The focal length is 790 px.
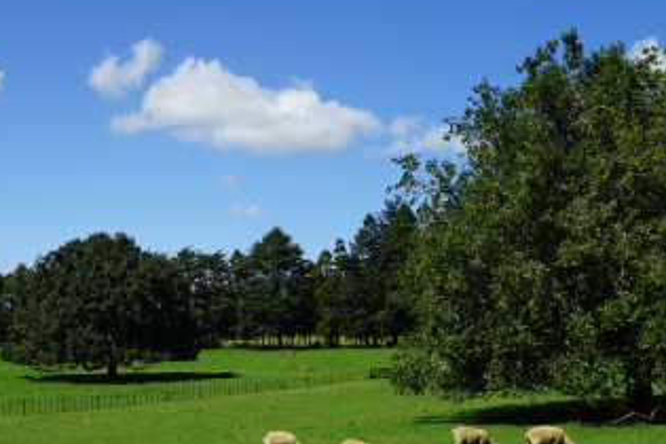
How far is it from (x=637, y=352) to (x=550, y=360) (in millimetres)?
3568

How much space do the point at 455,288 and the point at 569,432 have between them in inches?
323

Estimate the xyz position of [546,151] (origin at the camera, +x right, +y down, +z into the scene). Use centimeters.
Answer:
(990, -329, 4045)

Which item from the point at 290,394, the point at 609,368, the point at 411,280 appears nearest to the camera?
the point at 609,368

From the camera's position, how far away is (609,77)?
43.7 meters

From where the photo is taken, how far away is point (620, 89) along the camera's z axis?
1687 inches

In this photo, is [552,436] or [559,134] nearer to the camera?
[552,436]

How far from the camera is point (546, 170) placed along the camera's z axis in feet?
135

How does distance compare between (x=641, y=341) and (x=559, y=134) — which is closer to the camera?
(x=641, y=341)

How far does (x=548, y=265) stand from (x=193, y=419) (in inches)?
1081

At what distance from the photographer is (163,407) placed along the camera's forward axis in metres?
65.9

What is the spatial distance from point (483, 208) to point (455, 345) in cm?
699

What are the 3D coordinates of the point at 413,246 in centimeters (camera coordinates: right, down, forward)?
(430, 146, 4613)

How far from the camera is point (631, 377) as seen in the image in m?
39.7

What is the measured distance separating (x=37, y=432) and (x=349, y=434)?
22.7m

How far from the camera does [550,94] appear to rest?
1758 inches

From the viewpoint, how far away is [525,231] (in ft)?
135

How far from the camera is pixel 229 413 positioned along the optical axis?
190ft

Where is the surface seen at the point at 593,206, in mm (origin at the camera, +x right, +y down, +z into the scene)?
(11842, -635, 39844)

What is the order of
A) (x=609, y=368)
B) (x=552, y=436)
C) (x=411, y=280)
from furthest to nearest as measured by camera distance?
(x=411, y=280), (x=609, y=368), (x=552, y=436)

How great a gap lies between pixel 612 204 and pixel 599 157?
279 cm

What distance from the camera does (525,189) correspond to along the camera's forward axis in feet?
133

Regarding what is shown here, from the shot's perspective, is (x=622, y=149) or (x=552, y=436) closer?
(x=552, y=436)
